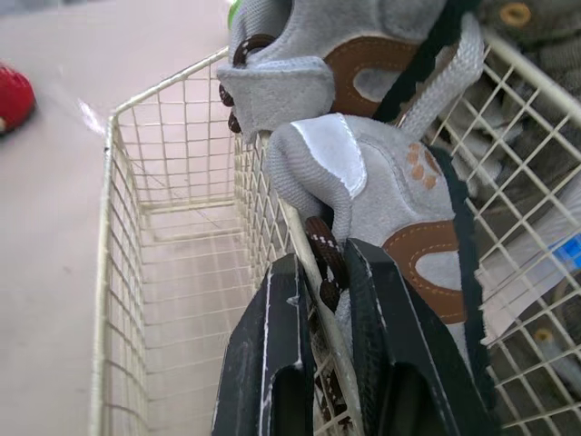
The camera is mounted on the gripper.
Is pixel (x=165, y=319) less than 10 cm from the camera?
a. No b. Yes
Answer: a.
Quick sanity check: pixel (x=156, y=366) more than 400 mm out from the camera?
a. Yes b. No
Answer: b.
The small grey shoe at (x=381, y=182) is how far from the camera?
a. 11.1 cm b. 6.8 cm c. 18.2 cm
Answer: a.
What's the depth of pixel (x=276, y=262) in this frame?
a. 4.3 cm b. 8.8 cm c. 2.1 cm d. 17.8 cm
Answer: b.
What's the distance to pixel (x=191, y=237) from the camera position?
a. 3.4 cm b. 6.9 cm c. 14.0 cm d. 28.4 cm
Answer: d.
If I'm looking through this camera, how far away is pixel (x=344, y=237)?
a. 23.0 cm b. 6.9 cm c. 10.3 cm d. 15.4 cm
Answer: c.
